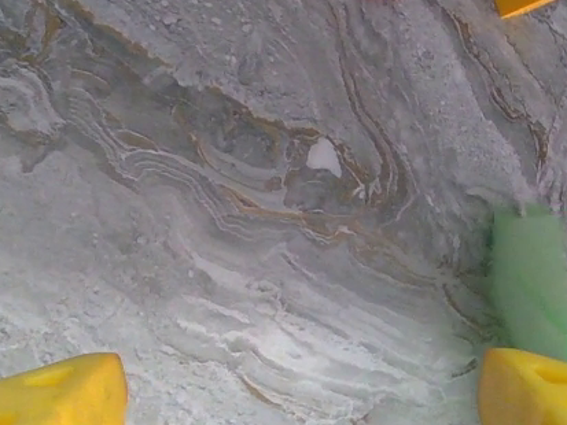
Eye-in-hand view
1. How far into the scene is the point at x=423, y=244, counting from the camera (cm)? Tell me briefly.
30.0 cm or so.
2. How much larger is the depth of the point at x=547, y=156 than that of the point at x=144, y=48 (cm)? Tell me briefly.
Roughly 16.2 cm.
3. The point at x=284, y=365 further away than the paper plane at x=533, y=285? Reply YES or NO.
NO.
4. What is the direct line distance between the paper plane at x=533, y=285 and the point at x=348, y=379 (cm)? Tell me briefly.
Approximately 13.7 cm.
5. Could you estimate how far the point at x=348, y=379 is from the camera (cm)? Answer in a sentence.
I'd say 26.1 cm.
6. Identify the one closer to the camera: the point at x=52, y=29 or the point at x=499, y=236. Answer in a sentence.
It's the point at x=52, y=29.
